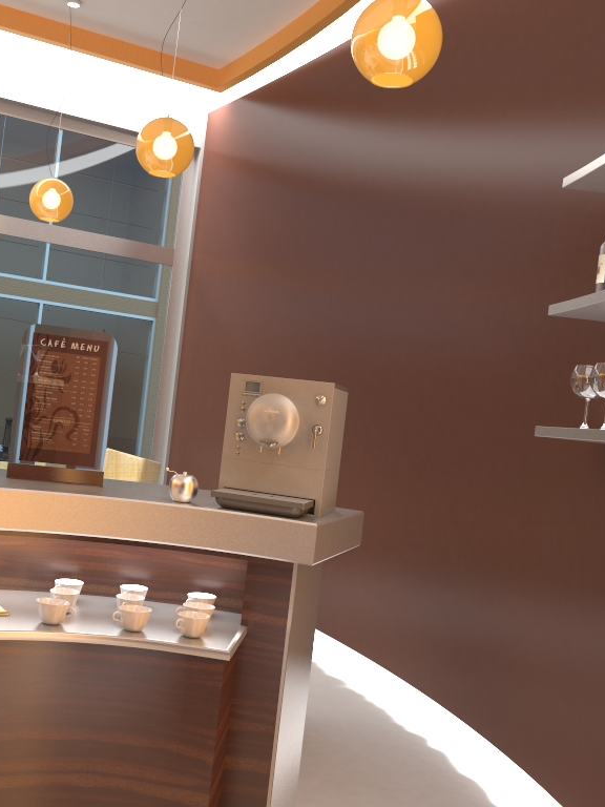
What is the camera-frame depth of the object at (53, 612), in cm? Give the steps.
Edges: (38, 611), (74, 611)
Actual size across the line of sight: about 8.2 cm
Size in pixels = 74 - 38 = 36 px
Focal length: about 930 px
Depth = focal length * actual size / size in pixels = 930 * 8.2 / 36 = 211.8 cm
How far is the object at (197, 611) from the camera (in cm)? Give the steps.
Edges: (178, 607), (212, 614)
Actual size across the line of sight: about 8.4 cm
Size in pixels = sqrt((212 - 178)^2 + (614 - 607)^2) = 35 px
Depth = focal length * actual size / size in pixels = 930 * 8.4 / 35 = 223.2 cm
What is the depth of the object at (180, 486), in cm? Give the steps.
Edges: (183, 472), (183, 503)
Actual size across the line of sight: about 7.9 cm
Size in pixels = 503 - 472 = 31 px
Depth = focal length * actual size / size in pixels = 930 * 7.9 / 31 = 237.0 cm
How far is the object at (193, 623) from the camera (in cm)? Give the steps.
Edges: (175, 622), (208, 622)
Actual size across the line of sight: about 7.4 cm
Size in pixels = 208 - 175 = 33 px
Depth = focal length * actual size / size in pixels = 930 * 7.4 / 33 = 208.5 cm
